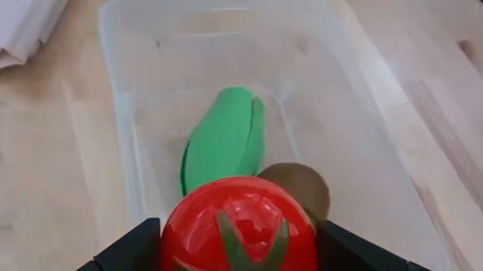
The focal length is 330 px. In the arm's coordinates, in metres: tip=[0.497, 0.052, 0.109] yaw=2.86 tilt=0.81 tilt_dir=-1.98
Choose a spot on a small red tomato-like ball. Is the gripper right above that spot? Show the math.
Small red tomato-like ball: pixel (238, 237)
Where the gripper would land: (245, 238)
Offset right in the picture ≈ -0.006 m
Offset up in the picture ≈ -0.004 m
Picture right, in the arm's axes = (cos(yaw), sin(yaw)) = (cos(2.86), sin(2.86)) = (-0.961, 0.278)
Picture up, in the arm's axes = (-sin(yaw), cos(yaw)) = (-0.278, -0.961)
Move = offset right * picture right + offset up * picture up = -0.006 * (-0.961, 0.278) + (-0.004) * (-0.278, -0.961) = (0.007, 0.002) m
Goal = tip + move = (0.497, 0.052) + (0.007, 0.002) = (0.504, 0.054) m
Length of the move = sqrt(0.007^2 + 0.002^2) = 0.007 m
Lined up (within 0.02 m)? 0.007 < 0.02, so yes
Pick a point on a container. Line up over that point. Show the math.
Container: pixel (191, 45)
Where the gripper would land: (245, 238)
Offset right in the picture ≈ -0.019 m
Offset up in the picture ≈ 0.196 m
Picture right, in the arm's axes = (cos(yaw), sin(yaw)) = (cos(2.86), sin(2.86)) = (-0.961, 0.278)
Picture up, in the arm's axes = (-sin(yaw), cos(yaw)) = (-0.278, -0.961)
Move = offset right * picture right + offset up * picture up = -0.019 * (-0.961, 0.278) + 0.196 * (-0.278, -0.961) = (-0.036, -0.194) m
Goal = tip + move = (0.497, 0.052) + (-0.036, -0.194) = (0.461, -0.142) m
Length of the move = sqrt((-0.036)^2 + (-0.194)^2) = 0.197 m
Lined up already (within 0.02 m)? 0.197 >= 0.02, so no
